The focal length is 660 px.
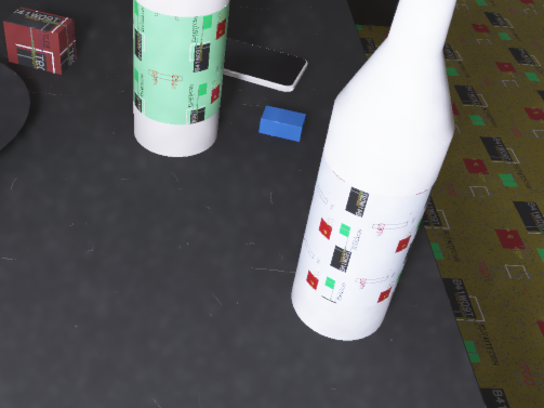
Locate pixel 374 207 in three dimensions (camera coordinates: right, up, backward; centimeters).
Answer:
(6.5, -0.2, -43.0)

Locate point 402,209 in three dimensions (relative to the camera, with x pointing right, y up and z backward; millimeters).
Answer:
(83, -3, -433)

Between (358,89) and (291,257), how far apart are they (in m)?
0.214

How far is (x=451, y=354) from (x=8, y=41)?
56.6 centimetres

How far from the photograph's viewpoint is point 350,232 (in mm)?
449

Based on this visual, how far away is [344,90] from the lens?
1.383 feet

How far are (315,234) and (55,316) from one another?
20.8cm

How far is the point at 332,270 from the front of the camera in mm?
478

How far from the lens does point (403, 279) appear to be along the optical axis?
0.579 m

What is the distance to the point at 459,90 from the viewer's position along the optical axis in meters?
2.359

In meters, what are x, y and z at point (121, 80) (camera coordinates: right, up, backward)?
(-0.173, 0.142, -0.746)

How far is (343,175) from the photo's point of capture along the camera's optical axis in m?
0.427

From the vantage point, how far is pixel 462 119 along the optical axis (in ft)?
7.298

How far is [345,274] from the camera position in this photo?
0.475 m

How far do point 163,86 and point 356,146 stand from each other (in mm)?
257

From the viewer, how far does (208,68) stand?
602mm

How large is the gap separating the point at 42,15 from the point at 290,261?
0.411 metres
